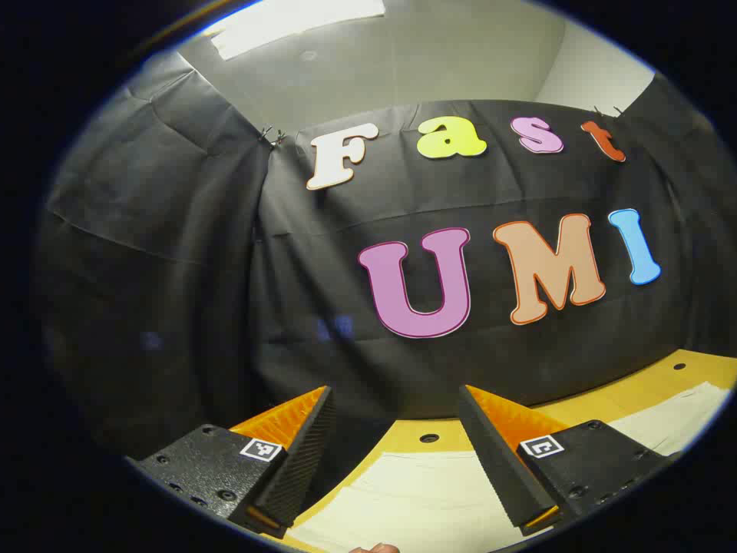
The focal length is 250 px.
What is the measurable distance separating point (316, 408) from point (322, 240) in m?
0.718

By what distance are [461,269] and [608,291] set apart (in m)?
0.487

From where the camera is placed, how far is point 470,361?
23.93 inches

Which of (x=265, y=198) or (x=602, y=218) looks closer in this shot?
(x=602, y=218)

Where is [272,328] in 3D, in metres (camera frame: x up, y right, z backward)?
(-0.194, -0.328, -0.768)

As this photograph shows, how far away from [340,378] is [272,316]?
319 millimetres

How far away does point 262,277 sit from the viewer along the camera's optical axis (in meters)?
0.786

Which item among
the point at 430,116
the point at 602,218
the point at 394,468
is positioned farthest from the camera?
the point at 430,116

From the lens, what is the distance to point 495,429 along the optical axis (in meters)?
0.076

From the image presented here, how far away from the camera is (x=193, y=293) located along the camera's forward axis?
0.549 m

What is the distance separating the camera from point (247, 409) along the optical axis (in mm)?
612

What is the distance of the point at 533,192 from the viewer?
23.27 inches

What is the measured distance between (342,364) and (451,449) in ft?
1.441

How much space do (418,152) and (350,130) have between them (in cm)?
33.0

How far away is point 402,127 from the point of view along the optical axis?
783 mm

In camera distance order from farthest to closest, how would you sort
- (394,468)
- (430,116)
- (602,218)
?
(430,116), (602,218), (394,468)

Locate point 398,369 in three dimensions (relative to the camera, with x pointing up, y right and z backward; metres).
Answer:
(-0.313, 0.084, -0.673)

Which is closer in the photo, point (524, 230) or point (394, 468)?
point (394, 468)

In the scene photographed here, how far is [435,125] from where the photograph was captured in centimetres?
74.0

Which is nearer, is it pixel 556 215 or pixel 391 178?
pixel 556 215

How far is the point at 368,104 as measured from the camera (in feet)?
3.025

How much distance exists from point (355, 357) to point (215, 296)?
477mm

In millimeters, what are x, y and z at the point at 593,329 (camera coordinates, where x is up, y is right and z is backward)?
(-173, 647, -476)
